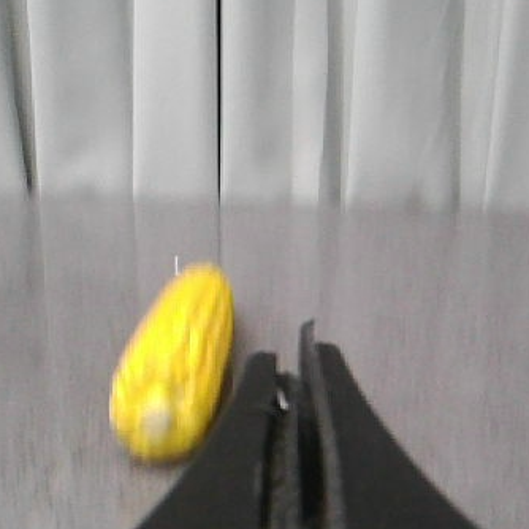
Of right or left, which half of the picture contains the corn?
left
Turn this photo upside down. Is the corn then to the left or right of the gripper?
right
